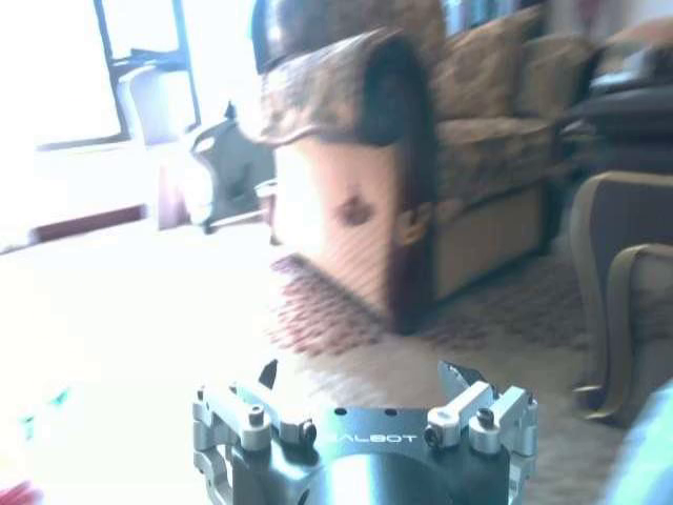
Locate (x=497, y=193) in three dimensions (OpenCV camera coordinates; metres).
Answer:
(0.515, -0.158, 1.128)

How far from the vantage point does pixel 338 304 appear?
1278mm

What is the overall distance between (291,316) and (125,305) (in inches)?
30.53

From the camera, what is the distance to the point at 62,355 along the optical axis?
117.2 cm

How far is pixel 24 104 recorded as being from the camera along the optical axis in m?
2.508

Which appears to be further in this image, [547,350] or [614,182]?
[547,350]

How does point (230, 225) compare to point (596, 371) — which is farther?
point (230, 225)

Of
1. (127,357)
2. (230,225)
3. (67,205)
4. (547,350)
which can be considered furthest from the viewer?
(67,205)

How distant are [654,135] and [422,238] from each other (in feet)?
1.766

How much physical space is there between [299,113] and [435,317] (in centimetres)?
65.9

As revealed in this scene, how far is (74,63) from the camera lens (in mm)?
2628

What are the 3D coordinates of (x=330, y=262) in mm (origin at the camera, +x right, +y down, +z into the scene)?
(-40, 15, 1283)

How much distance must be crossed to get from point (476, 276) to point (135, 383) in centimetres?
113.9

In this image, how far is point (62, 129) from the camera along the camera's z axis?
8.715 ft

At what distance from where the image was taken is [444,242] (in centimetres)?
109.7

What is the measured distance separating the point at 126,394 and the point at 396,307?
31.42 inches

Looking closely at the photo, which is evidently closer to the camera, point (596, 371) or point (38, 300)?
point (596, 371)

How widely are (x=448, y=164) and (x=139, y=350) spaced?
110.0 cm

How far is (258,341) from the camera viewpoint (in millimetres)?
1129

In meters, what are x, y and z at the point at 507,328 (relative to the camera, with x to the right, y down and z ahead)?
(0.507, 0.164, 1.047)

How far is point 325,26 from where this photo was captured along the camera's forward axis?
137.6 cm

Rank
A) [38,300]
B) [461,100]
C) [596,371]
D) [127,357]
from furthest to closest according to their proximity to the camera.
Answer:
[38,300] > [461,100] > [127,357] > [596,371]

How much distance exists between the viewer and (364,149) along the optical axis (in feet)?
3.386
